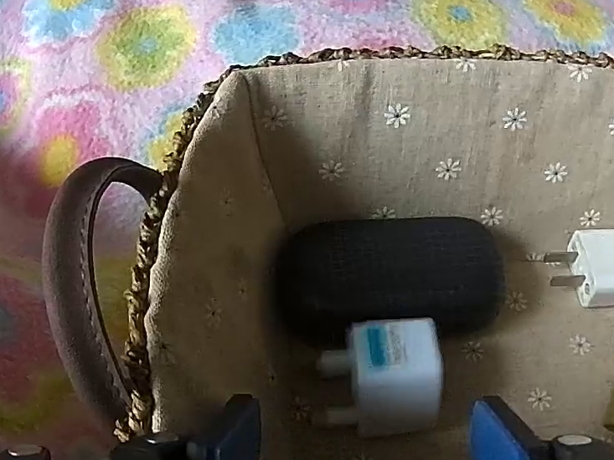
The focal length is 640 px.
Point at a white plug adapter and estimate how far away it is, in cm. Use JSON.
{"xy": [394, 377], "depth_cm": 20.2}
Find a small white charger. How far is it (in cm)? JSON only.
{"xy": [608, 268], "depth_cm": 25.6}
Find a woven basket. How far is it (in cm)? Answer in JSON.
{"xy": [495, 59], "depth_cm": 22.3}
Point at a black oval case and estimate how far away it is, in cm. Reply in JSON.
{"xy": [390, 277], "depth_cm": 23.8}
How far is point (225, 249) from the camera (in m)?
0.200
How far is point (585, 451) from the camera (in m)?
0.094
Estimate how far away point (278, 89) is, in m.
0.219
